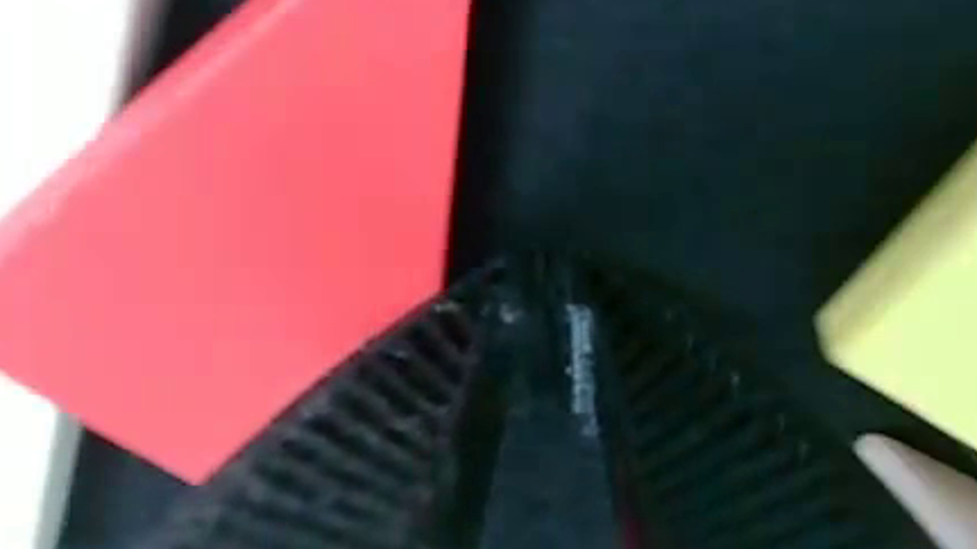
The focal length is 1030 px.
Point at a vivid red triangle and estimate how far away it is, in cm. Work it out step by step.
Location: (252, 221)
Edges: (184, 58), (405, 310)
Size in pixels = sqrt((405 - 184)**2 + (310 - 58)**2) = 335 px
Real size ~ 3.6 cm
Distance from the camera = focal length * real size / size in pixels = 1030 * 3.6 / 335 = 11.1 cm
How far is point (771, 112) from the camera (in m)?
0.108
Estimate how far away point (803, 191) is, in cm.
11.2
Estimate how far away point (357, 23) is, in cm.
10.1
